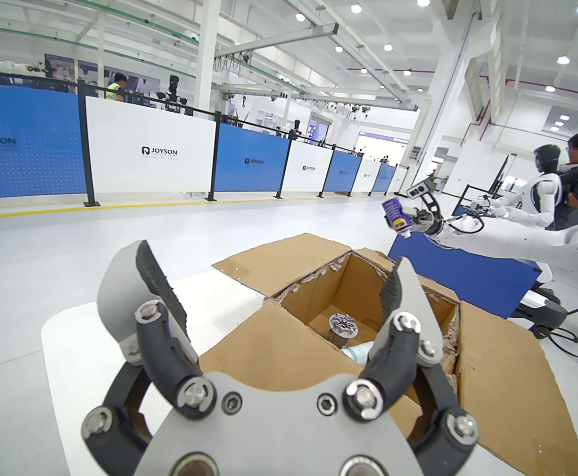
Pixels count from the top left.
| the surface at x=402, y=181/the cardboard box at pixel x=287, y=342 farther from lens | the surface at x=402, y=181 |
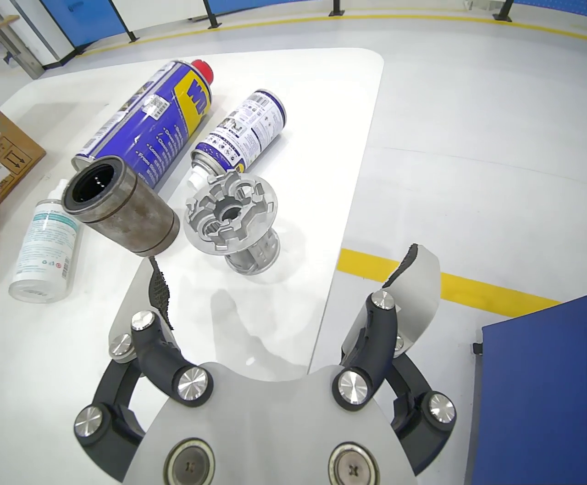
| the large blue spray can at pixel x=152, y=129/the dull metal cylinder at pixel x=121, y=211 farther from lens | the large blue spray can |
